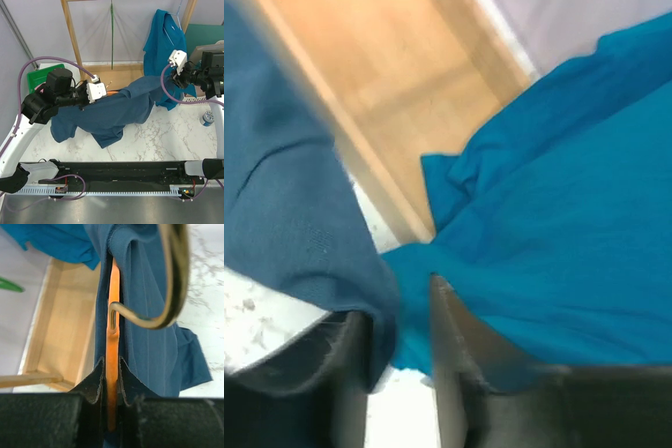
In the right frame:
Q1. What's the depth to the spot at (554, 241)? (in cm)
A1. approx. 30.4 centimeters

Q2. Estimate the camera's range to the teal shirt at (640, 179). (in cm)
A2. approx. 27.9 centimeters

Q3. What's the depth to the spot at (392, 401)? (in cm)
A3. approx. 47.3 centimeters

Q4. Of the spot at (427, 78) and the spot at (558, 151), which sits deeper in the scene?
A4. the spot at (427, 78)

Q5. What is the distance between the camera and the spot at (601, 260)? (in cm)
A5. approx. 24.0 centimeters

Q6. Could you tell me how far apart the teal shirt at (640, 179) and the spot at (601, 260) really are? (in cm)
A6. approx. 6.9 centimeters

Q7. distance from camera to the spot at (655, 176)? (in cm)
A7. approx. 26.9 centimeters

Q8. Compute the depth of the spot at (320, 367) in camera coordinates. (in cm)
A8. approx. 7.6 centimeters

